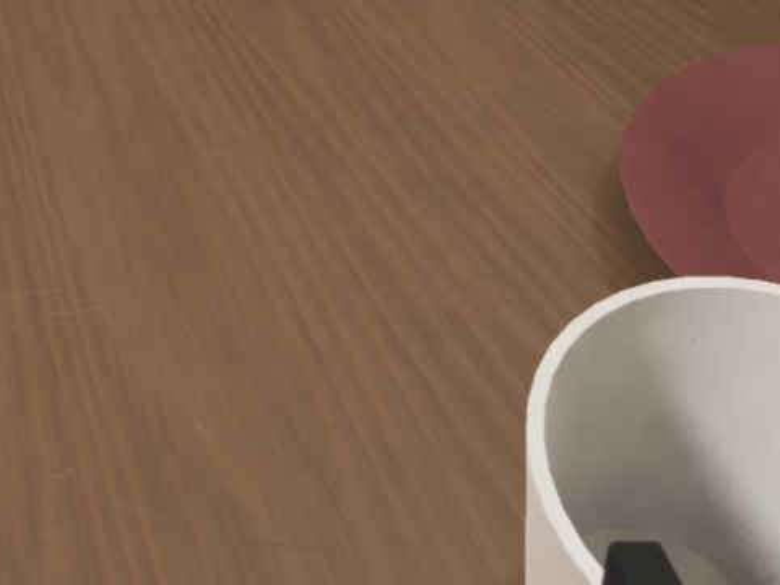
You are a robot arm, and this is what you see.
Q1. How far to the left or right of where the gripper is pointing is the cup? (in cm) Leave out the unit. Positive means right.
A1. 9.8

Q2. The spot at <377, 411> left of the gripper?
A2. no

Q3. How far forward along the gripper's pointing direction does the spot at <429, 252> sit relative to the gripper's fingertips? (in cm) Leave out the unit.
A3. 19.7

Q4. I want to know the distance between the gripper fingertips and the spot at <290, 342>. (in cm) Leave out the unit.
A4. 16.8

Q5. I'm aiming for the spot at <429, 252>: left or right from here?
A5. right

